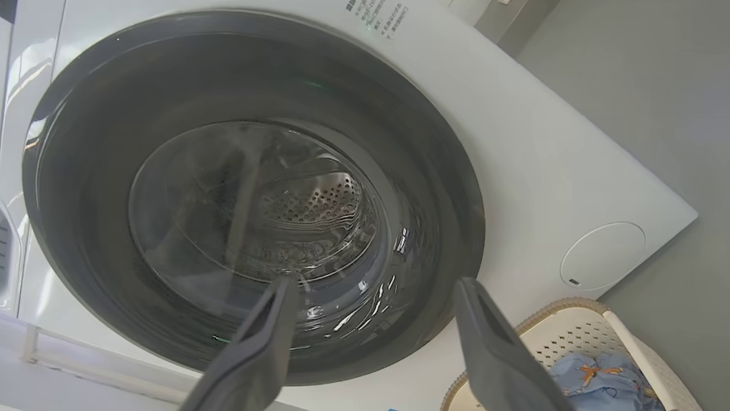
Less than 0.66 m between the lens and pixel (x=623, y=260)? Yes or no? Yes.
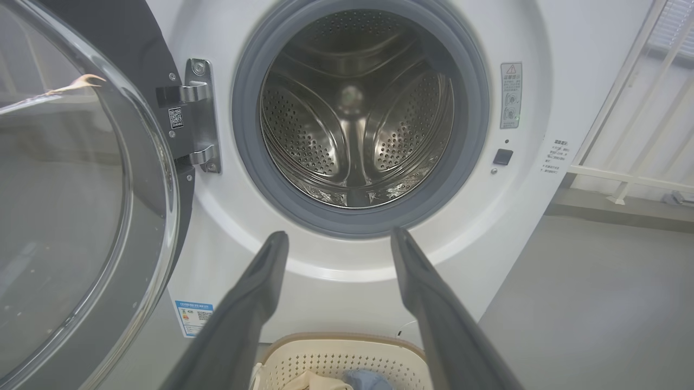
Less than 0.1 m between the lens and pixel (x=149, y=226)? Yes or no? No.
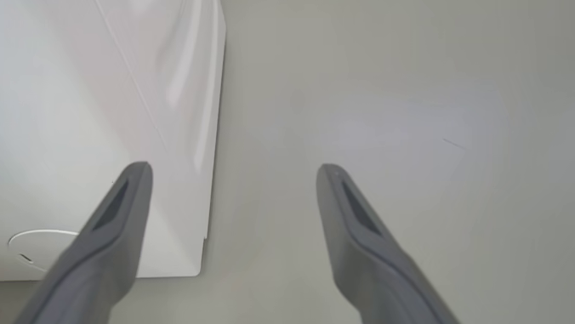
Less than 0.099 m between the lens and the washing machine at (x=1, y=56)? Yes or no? No.
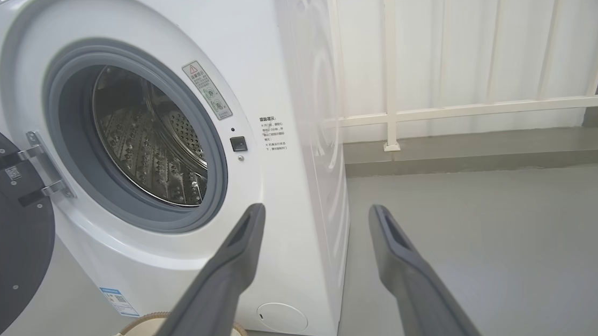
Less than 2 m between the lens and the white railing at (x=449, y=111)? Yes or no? Yes.
